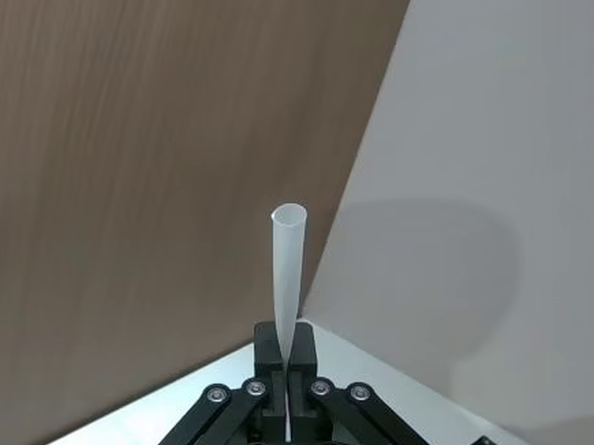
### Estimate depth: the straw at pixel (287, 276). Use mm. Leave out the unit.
150

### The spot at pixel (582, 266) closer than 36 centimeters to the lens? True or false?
False.

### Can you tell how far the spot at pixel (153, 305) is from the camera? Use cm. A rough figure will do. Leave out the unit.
51

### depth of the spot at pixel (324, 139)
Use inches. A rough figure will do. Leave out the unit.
27

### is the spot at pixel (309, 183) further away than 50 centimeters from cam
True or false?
True.

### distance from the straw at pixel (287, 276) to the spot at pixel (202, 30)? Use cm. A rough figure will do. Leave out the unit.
32

